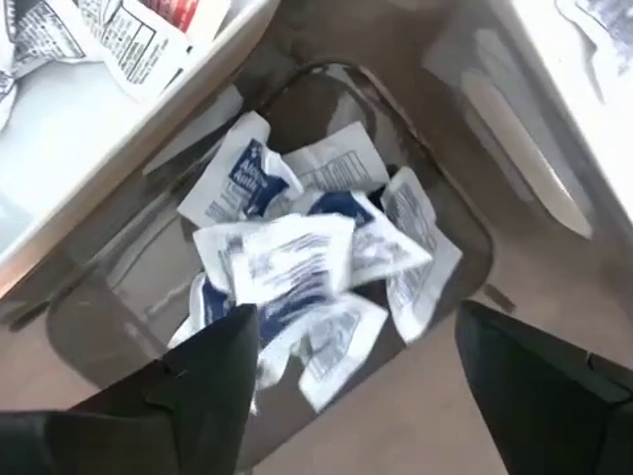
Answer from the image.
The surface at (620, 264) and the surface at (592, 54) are 0.09 m apart.
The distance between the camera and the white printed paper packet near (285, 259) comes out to 0.16 m.
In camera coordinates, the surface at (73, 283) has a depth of 0.17 m.
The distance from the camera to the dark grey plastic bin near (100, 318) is 0.18 m.
